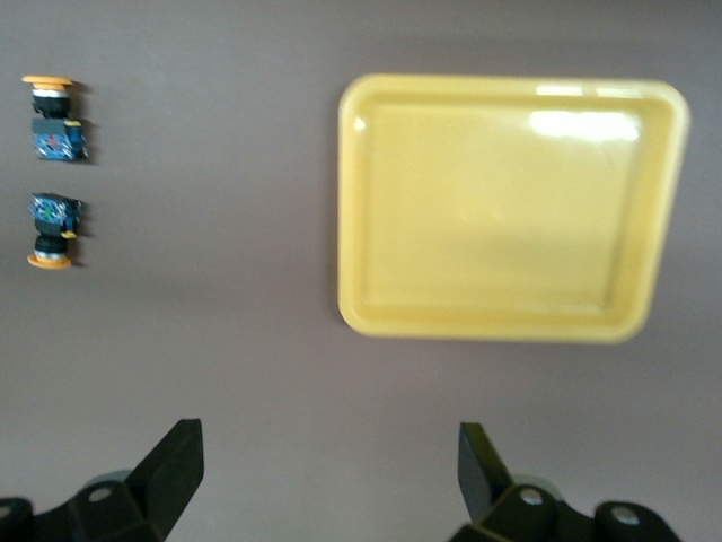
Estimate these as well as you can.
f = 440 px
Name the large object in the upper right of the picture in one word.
Tray
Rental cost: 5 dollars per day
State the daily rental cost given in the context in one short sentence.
The rental cost is 5 dollars per day.
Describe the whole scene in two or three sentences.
A shiny yellow rectangular tray with rounded corners lies on a plain grey surface. Two small blue and black items with orange disc-shaped ends are on the left, one above the other. Two black gripper fingers reach in from the bottom edge.
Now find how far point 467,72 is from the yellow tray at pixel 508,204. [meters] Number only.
0.142
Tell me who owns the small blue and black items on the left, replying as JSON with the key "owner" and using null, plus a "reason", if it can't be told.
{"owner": null, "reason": "The photo does not show who owns the items."}
